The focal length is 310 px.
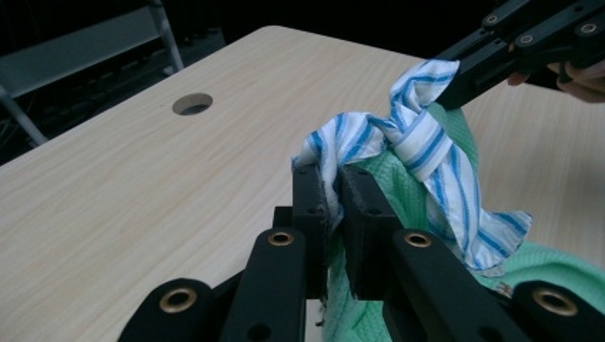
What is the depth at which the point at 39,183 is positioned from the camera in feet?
0.98

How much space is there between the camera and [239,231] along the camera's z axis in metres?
0.25

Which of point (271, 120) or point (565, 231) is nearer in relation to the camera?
point (565, 231)

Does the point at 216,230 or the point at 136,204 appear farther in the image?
the point at 136,204

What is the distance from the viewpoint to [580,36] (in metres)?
0.14

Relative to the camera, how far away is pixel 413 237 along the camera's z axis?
0.234ft

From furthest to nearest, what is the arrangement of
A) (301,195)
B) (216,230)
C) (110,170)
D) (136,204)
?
1. (110,170)
2. (136,204)
3. (216,230)
4. (301,195)

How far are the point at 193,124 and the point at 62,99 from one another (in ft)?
6.08

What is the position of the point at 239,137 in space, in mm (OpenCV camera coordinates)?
(-68, -36, 333)

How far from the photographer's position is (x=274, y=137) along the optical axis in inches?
12.97

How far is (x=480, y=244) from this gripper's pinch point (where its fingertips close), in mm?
60

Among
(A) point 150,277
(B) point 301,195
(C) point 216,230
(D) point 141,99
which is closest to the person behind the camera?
(B) point 301,195

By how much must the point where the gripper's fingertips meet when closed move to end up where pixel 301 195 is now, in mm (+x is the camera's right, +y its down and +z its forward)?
(-10, 0, -26)

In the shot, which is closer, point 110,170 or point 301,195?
point 301,195

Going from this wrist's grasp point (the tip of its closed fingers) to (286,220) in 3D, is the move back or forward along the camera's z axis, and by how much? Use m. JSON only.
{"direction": "back", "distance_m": 0.026}

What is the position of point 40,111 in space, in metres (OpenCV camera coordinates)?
(-1.376, -0.312, 1.612)

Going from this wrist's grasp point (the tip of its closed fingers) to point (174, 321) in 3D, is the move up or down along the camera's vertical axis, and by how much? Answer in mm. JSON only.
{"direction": "down", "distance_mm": 17}

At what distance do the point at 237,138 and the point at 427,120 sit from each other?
9.76 inches

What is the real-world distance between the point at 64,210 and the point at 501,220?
0.33 meters

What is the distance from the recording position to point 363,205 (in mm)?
79

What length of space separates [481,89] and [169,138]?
0.30m

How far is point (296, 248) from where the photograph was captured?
2.67 inches

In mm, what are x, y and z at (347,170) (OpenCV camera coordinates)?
(14, 0, 100)

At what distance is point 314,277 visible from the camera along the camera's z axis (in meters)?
0.08

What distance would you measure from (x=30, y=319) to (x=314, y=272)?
0.24m

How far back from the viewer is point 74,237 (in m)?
0.25

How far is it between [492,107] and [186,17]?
2.25 metres
